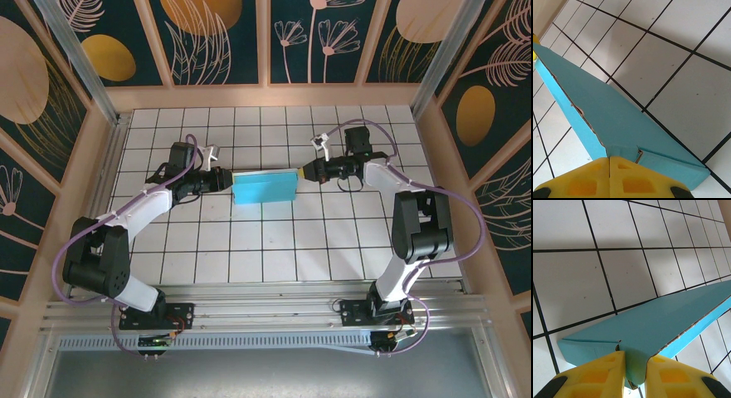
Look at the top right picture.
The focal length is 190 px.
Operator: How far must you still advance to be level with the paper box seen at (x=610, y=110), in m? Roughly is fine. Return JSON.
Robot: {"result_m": 0.08}
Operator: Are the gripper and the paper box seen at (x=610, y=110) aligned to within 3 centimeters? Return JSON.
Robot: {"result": true}
